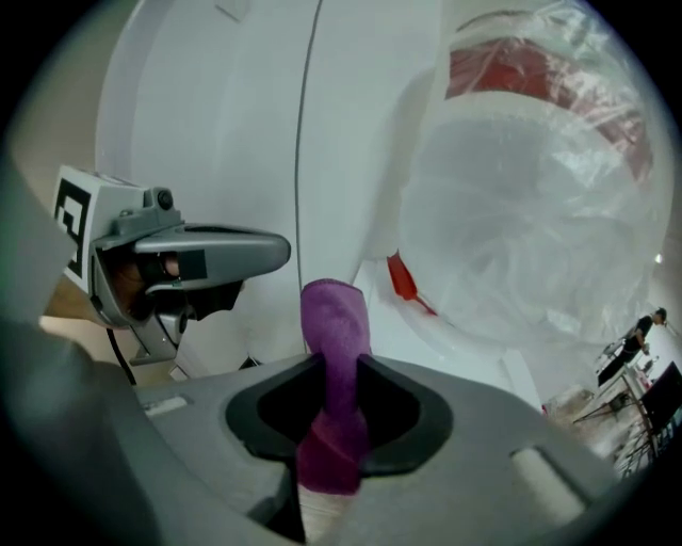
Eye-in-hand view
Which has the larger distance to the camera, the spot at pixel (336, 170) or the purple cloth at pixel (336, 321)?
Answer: spot at pixel (336, 170)
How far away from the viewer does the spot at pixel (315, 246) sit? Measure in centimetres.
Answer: 36
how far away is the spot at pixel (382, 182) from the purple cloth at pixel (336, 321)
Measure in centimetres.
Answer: 26
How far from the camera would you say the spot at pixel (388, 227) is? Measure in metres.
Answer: 0.30
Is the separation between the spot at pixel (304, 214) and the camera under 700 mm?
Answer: yes
